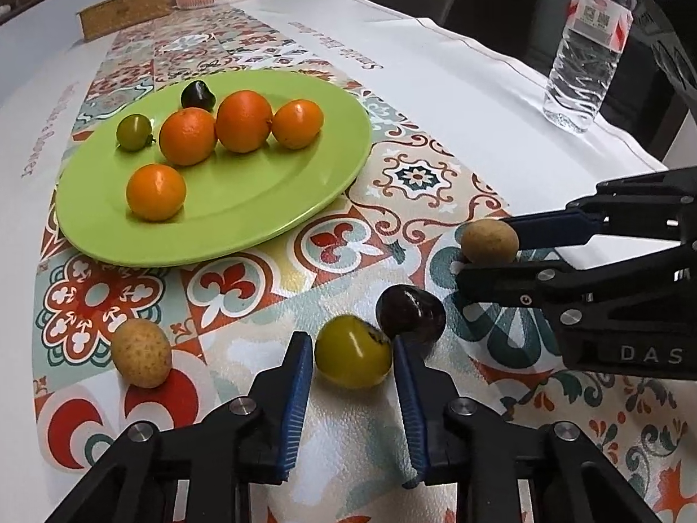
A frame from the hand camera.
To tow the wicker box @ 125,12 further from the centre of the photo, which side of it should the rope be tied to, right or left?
left
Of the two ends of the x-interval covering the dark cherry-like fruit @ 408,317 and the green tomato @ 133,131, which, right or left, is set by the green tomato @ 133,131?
left
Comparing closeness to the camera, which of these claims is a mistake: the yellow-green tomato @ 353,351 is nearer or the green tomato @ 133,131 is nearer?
the green tomato is nearer
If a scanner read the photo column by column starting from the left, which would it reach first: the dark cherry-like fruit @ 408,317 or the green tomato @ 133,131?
the green tomato
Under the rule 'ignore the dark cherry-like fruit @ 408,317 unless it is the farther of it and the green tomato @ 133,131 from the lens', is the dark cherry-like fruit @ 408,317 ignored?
yes
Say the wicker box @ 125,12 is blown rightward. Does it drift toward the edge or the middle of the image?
the middle
